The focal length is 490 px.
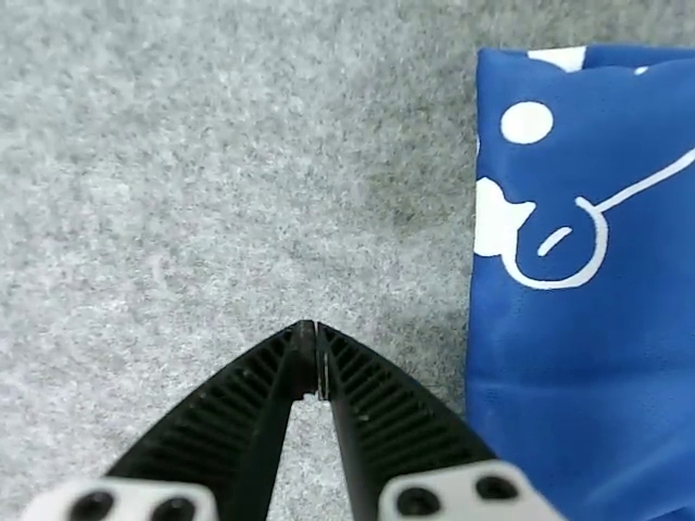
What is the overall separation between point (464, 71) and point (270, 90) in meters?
0.05

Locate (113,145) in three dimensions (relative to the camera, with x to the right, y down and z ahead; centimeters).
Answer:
(-6.3, -3.1, 14.2)

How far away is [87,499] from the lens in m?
0.07

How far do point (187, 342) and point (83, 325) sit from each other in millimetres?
34

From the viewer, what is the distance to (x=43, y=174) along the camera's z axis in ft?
0.48

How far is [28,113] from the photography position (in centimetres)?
13.9

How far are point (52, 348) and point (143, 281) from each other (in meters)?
0.04

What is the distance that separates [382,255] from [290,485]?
0.10 metres

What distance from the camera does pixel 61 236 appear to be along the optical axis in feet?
0.50

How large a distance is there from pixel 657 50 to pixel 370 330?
11.0cm

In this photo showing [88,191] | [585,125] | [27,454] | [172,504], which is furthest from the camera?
[27,454]

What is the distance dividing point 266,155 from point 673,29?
11.5 centimetres

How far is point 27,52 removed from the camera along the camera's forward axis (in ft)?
0.44

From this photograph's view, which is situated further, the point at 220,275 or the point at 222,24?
the point at 220,275

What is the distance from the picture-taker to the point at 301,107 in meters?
0.14

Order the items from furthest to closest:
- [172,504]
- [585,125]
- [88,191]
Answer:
[88,191] > [585,125] > [172,504]

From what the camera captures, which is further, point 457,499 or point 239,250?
point 239,250

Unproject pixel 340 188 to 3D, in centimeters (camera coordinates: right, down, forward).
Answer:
(0.2, -2.0, 14.6)

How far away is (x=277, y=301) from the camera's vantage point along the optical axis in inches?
6.27

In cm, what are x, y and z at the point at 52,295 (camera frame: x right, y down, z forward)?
(-9.0, 1.3, 15.8)

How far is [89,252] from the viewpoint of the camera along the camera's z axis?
0.15 meters

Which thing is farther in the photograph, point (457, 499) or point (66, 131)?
point (66, 131)

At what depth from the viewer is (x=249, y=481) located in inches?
3.22
